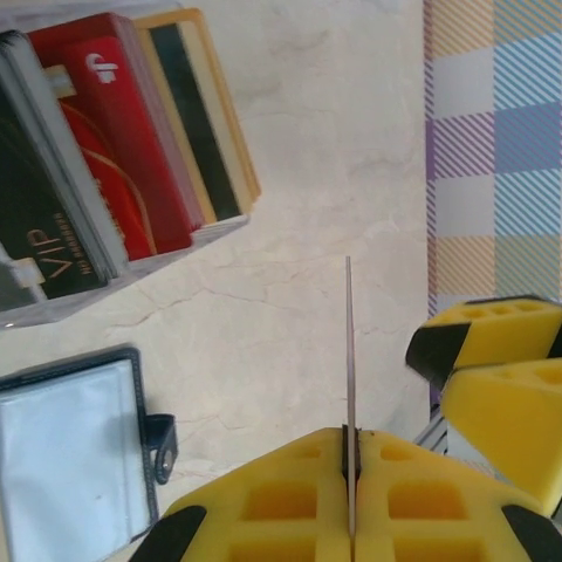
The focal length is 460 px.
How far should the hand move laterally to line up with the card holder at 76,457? 131 millimeters to the left.
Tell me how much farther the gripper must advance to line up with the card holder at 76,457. Approximately 91 millimeters.
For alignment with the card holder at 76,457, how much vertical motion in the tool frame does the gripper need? 98 millimeters down.
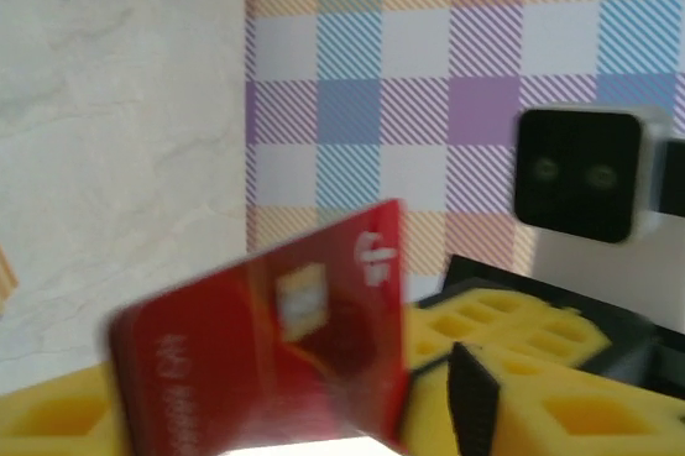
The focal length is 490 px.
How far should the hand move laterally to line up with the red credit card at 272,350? 8 millimeters to the left.
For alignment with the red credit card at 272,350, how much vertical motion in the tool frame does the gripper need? 20 millimeters up.
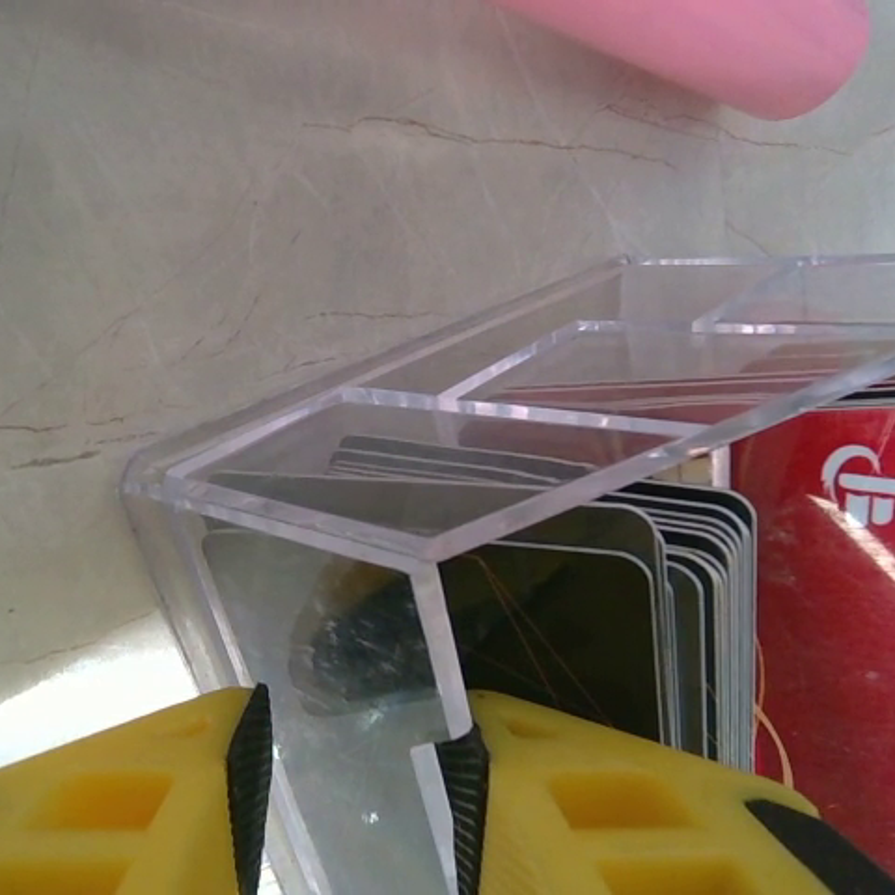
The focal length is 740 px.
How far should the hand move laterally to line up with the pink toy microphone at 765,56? 61 millimeters to the right.
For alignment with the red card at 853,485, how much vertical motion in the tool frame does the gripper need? 33 millimeters up.
